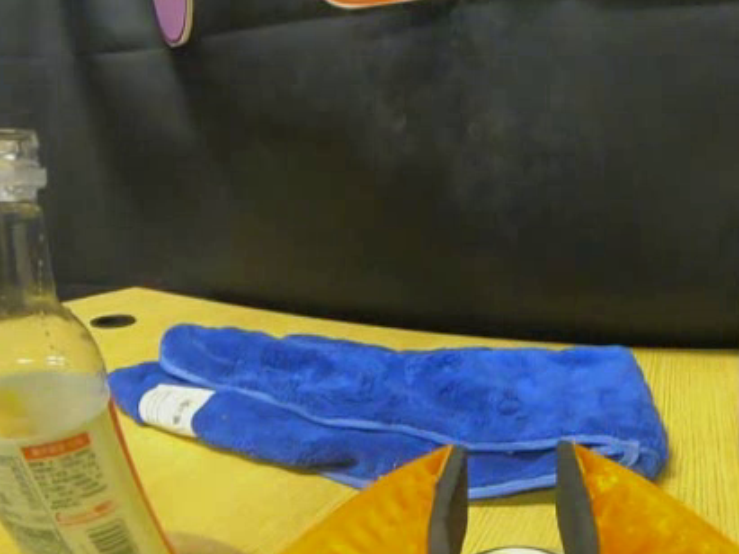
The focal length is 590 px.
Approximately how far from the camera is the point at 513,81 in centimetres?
45.3

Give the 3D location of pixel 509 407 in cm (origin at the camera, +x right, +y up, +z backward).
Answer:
(8.3, -9.4, -34.1)

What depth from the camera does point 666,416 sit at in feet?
1.169

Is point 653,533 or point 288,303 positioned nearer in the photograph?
point 653,533

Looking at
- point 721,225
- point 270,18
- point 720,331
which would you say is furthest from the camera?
point 270,18

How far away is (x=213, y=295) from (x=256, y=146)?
243mm

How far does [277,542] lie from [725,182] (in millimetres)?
435

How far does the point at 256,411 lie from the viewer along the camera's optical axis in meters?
0.379

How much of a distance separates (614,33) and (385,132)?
237 millimetres

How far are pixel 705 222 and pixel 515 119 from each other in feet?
0.639

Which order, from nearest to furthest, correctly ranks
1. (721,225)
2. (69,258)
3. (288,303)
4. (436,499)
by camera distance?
(436,499)
(721,225)
(288,303)
(69,258)

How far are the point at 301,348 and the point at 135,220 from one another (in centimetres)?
44.3

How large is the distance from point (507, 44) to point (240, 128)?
324 mm

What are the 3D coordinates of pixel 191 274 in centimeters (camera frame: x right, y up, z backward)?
(-24.2, -0.2, -75.3)

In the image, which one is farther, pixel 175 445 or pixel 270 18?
pixel 270 18

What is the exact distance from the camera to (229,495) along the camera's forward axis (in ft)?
1.010

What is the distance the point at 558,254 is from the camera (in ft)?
1.636

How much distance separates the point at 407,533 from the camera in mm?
106

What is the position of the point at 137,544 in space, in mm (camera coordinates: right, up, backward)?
(-89, -108, -173)

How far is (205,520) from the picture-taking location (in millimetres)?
281

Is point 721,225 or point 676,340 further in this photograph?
point 676,340

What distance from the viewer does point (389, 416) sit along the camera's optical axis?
0.354 meters

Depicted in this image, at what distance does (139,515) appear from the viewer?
0.178 meters
